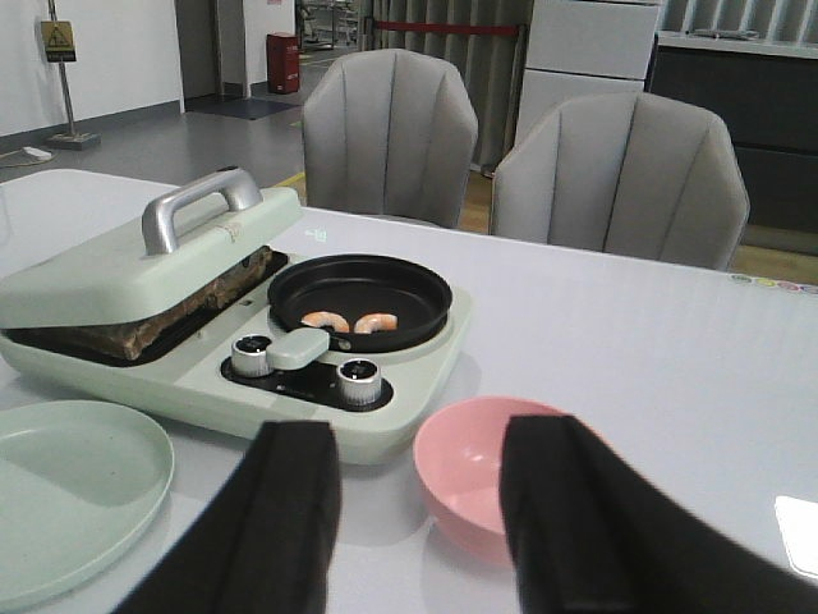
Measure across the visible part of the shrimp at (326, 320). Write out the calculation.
Actual size ≈ 3.8 cm
Opposite edges: (304, 315), (348, 325)
Size in pixels = √((348 − 304)² + (325 − 315)²) = 45 px
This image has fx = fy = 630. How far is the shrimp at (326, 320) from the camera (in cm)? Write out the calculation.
Depth = focal length × actual size / size in pixels = 630 × 3.8 / 45 = 53.2 cm
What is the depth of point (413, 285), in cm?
61.4
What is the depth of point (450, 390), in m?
0.568
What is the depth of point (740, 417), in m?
0.561
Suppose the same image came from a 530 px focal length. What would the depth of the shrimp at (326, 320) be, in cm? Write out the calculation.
Depth = focal length × actual size / size in pixels = 530 × 3.8 / 45 = 44.8 cm
